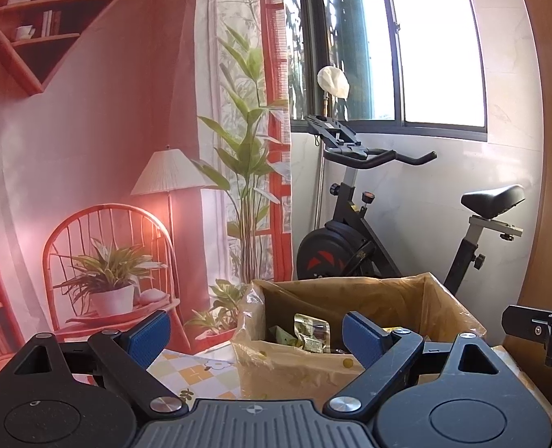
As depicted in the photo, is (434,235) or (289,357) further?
(434,235)

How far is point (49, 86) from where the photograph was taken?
553 mm

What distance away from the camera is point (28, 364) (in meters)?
0.06

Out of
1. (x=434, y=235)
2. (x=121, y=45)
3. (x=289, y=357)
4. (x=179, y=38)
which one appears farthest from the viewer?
(x=434, y=235)

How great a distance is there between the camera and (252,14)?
907 mm

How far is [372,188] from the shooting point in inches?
58.62

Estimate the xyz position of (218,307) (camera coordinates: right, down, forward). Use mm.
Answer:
(-203, 295, 1041)

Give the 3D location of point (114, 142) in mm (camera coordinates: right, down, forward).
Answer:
(-425, -226, 710)

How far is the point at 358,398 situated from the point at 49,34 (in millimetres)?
925

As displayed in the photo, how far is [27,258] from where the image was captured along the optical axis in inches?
23.41

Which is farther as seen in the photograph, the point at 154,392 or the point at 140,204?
the point at 140,204

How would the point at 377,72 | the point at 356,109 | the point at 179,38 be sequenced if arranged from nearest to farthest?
the point at 179,38, the point at 377,72, the point at 356,109

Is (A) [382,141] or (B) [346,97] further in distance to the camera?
(B) [346,97]

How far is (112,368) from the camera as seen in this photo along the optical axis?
2.67 inches

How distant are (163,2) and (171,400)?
3.283 feet

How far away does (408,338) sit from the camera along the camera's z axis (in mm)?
94

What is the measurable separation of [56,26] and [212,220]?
78.2 cm

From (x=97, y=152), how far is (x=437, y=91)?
1445mm

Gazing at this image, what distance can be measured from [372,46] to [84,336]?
192.2cm

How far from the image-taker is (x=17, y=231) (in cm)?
56.7

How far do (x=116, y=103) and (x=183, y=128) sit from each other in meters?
0.22

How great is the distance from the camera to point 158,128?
784mm

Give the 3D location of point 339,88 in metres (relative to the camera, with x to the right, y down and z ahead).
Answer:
(0.360, -0.749, 1.543)
